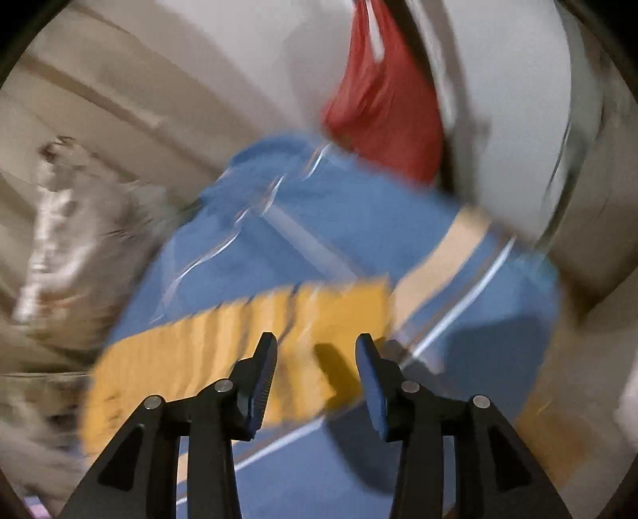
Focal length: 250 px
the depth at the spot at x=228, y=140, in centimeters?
41.5 centimeters
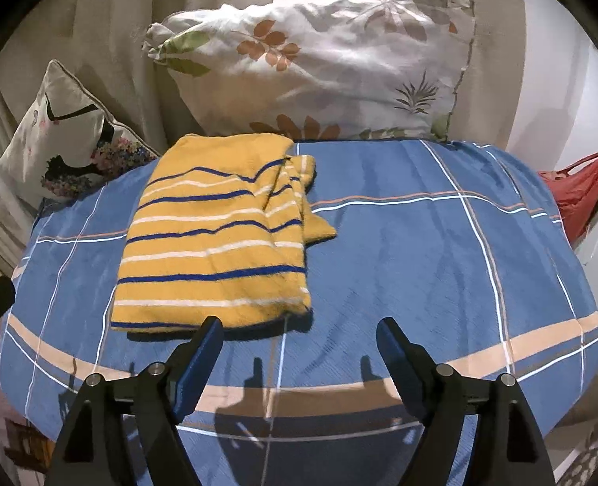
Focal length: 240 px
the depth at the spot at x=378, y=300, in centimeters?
21.0 centimeters
